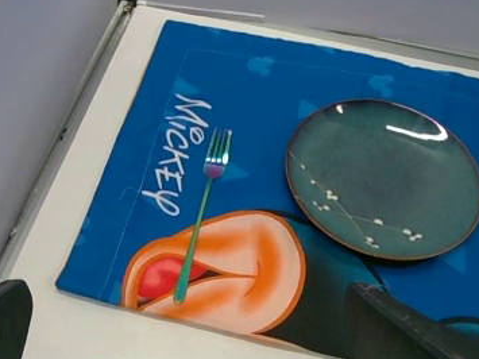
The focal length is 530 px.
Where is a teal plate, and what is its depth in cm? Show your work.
Position in the image: (381, 177)
Edges: (295, 135), (476, 225)
Size in the image = sqrt((476 - 295)^2 + (225 - 135)^2) = 202 px
Physical size: about 21.1 cm
Depth = focal length * physical size / size in the image = 530 * 21.1 / 202 = 55.4 cm
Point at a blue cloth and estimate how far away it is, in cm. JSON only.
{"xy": [252, 85], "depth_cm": 65.8}
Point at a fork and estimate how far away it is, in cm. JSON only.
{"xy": [216, 161], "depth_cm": 59.0}
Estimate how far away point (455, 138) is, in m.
0.593
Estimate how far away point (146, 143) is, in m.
0.604
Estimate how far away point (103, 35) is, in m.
0.725
